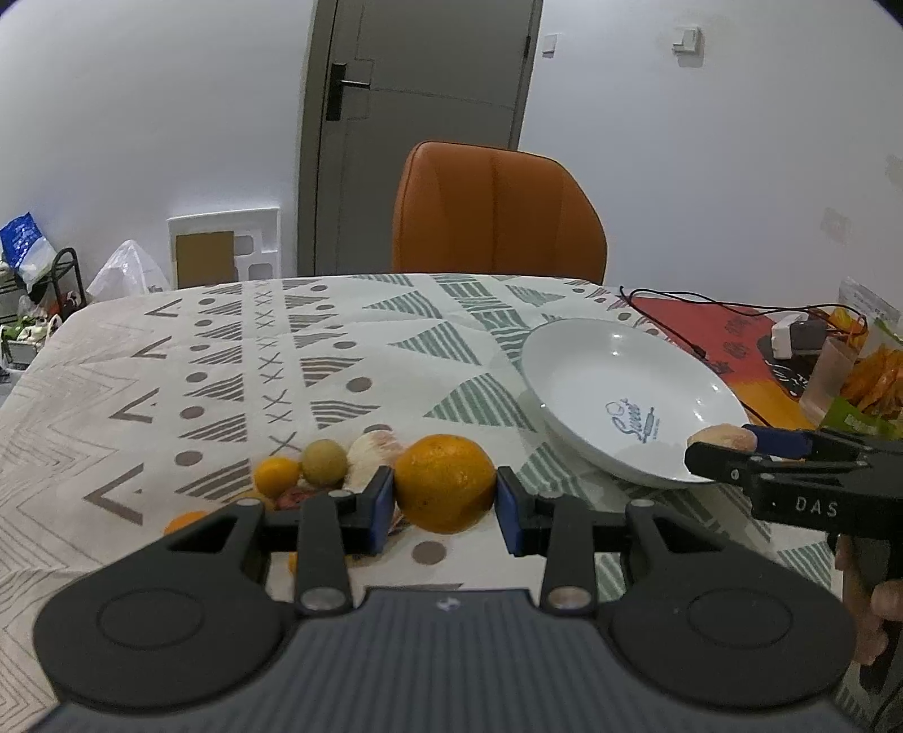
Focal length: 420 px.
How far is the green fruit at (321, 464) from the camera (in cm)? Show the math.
Actual size ≈ 2.8 cm
Endpoints: (299, 464), (348, 464)
Apparent size = 348 - 299 = 49 px
Distance from the camera = focal length × actual size / apparent size = 420 × 2.8 / 49 = 24.0 cm
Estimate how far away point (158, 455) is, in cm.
21.3
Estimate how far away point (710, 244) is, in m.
0.844
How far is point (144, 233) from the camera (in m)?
1.263
